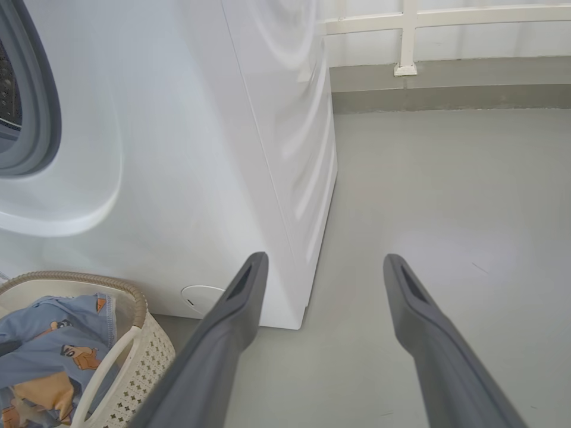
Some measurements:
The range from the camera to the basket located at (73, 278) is 42.5 cm.
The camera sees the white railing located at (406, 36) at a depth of 77.7 cm.
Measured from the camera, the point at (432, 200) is 55.5 cm away.
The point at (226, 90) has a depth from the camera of 20.0 cm.
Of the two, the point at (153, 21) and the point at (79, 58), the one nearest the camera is the point at (153, 21).
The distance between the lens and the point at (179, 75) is 17.7 cm.
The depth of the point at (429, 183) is 58.9 cm.
